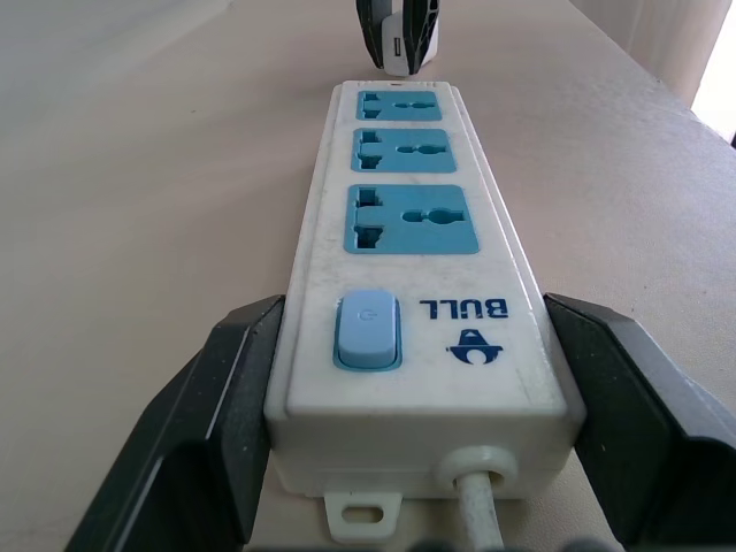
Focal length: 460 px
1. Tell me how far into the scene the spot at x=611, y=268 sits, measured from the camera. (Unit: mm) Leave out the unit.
142
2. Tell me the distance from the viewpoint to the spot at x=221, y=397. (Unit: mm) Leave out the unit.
64
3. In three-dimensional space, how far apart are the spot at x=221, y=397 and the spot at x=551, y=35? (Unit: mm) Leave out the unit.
362
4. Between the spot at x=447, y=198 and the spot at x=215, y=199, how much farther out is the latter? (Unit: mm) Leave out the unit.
53
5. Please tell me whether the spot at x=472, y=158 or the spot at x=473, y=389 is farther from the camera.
spot at x=472, y=158
